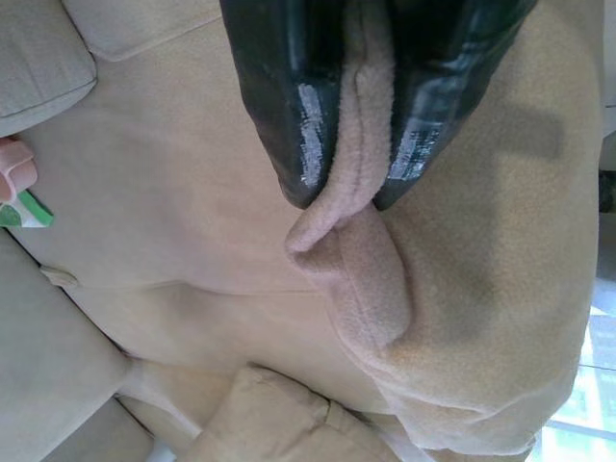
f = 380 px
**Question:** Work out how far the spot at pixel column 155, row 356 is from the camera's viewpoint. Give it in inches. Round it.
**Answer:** around 31 in

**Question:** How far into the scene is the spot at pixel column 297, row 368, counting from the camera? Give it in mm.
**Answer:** around 550 mm

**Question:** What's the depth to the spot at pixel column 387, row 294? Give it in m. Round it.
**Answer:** around 0.10 m

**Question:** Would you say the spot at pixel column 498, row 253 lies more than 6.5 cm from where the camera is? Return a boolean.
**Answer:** true

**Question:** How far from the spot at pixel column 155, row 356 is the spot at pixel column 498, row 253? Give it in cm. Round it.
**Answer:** around 82 cm

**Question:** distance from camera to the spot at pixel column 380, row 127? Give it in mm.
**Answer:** around 61 mm

